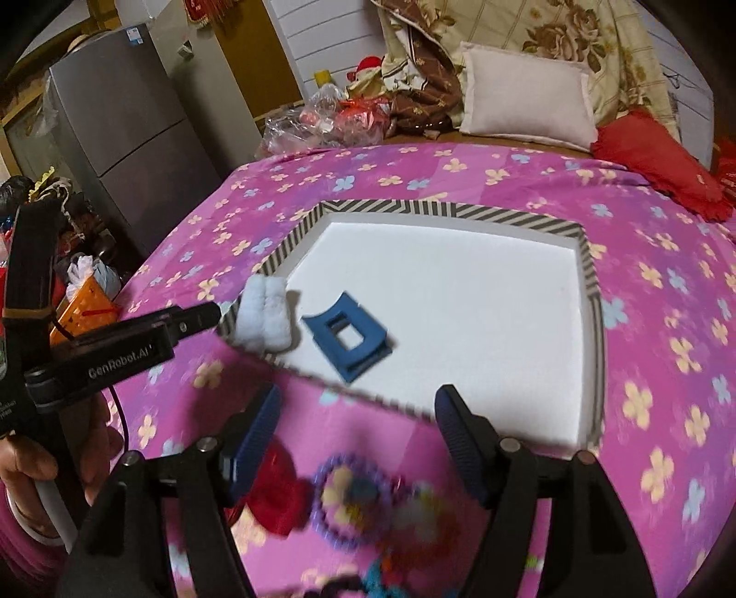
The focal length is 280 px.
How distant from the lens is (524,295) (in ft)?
0.737

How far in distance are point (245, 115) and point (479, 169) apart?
1.363 meters

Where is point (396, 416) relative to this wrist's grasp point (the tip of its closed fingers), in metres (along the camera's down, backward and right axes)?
(0.038, -0.067, 0.029)

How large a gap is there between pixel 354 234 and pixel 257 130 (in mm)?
1335

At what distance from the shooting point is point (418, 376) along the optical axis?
0.209 meters

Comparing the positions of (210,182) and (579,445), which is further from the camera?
(210,182)

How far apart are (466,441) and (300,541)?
0.511ft

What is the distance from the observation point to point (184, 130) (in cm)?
95.7

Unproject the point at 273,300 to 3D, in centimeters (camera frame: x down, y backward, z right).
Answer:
(-1.4, -26.3, -7.9)

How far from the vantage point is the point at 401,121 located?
2.225ft

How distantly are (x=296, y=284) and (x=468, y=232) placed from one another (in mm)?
207

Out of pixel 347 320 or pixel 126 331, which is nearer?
pixel 126 331

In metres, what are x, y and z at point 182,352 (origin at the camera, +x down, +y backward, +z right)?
(0.048, -0.311, -0.221)

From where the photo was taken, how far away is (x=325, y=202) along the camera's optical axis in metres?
0.360

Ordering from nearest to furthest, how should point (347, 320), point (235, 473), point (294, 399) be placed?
point (235, 473) → point (294, 399) → point (347, 320)

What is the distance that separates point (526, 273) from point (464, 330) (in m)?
0.095

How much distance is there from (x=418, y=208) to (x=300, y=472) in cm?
29.5

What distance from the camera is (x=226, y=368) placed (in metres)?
0.274

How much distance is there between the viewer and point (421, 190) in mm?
394

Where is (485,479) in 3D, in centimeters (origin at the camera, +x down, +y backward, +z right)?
(4.7, -6.4, 3.7)

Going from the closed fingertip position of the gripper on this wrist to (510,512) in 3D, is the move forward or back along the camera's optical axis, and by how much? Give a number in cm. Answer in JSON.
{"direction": "back", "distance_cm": 8.3}

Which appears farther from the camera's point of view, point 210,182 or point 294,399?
point 210,182

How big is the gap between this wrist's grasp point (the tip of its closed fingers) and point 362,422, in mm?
84

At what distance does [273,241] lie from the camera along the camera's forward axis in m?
0.414

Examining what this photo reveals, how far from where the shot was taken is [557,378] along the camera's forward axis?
6.71 inches

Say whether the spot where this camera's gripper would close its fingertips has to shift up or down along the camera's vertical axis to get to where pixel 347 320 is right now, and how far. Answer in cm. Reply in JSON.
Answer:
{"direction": "up", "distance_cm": 3.1}

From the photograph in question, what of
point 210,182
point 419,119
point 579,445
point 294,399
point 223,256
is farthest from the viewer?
point 210,182
